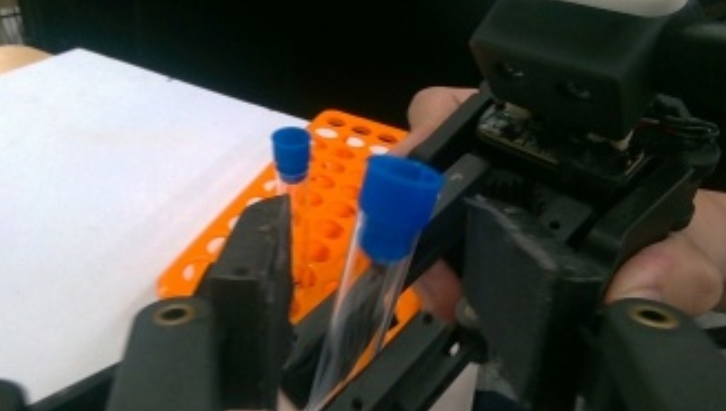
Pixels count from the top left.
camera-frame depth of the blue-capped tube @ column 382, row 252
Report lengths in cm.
9.4 centimeters
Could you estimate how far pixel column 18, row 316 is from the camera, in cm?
24.7 centimeters
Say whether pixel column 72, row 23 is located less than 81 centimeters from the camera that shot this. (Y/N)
N
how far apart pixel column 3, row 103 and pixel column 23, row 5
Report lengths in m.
1.067 meters
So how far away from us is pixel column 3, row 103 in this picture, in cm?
41.4 centimeters
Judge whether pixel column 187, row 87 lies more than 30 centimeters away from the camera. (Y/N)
Y
